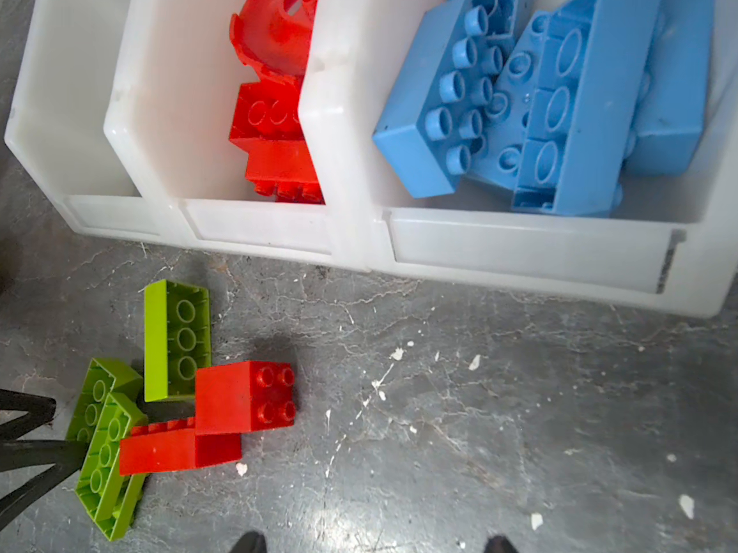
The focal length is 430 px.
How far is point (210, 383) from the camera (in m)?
0.216
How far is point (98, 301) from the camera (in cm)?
32.6
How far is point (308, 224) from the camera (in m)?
0.186
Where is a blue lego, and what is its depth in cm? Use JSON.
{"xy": [429, 139], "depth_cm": 14.3}
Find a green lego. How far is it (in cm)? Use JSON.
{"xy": [177, 304], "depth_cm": 25.0}
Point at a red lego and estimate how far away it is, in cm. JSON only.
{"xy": [245, 392], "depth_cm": 20.3}
